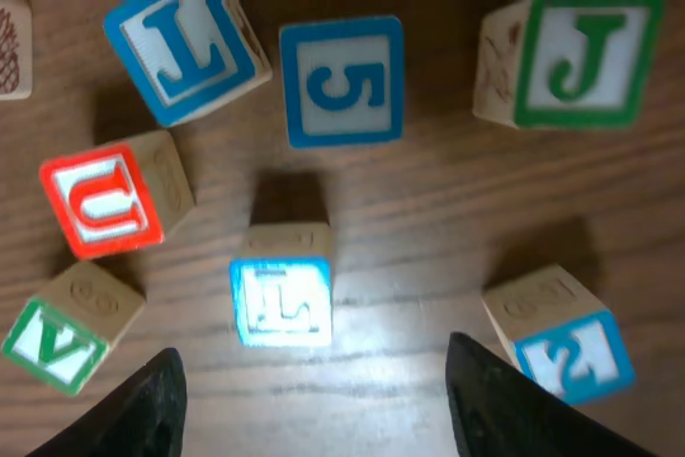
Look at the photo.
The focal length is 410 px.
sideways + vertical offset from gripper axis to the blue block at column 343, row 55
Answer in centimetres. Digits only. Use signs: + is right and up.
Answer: 0.9, 6.8
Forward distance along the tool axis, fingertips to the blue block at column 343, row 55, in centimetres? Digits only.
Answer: 3.6
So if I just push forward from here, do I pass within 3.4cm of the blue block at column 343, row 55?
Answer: nope
